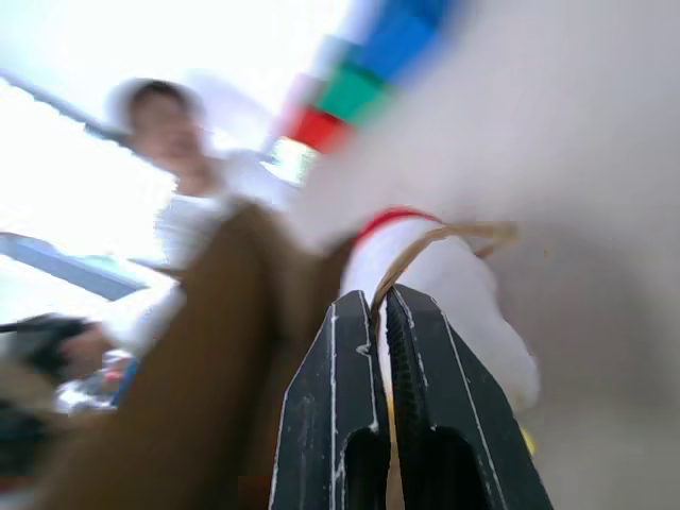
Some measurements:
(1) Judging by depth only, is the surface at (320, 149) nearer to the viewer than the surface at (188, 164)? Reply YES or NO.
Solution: YES
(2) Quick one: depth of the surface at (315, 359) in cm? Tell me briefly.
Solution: Looks like 6.9 centimeters.
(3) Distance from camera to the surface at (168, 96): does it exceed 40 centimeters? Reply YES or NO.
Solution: YES
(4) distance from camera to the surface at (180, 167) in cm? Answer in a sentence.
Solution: It's about 89.8 centimeters away.
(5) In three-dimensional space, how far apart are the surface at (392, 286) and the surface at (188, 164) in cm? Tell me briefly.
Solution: 89.6 centimeters or so.
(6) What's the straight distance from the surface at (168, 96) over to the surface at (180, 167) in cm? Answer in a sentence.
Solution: It's about 14.7 centimeters.
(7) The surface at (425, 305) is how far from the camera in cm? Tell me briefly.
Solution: Close to 8.0 centimeters.
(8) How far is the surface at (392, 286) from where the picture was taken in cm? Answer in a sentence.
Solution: The camera is 9.0 centimeters from the surface at (392, 286).
